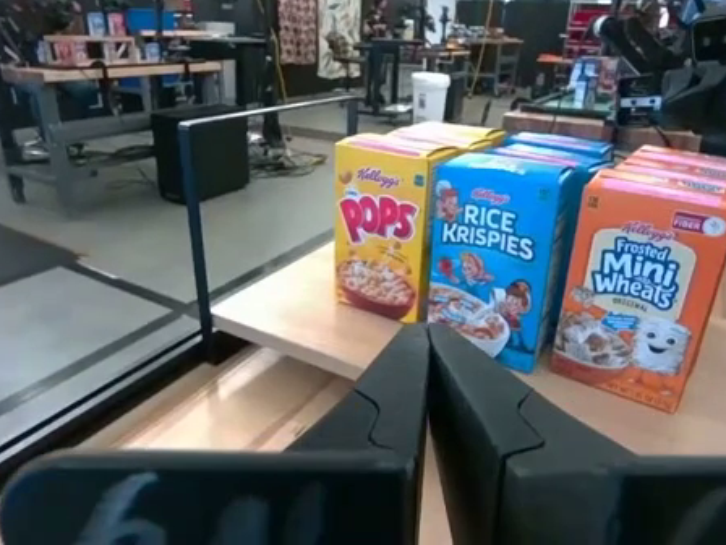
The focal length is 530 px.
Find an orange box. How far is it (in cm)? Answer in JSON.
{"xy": [657, 231], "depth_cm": 26.3}
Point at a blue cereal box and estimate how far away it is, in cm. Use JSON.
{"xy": [498, 219], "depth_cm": 29.6}
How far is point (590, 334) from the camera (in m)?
0.30
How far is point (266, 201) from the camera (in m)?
3.57
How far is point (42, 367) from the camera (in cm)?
179.5
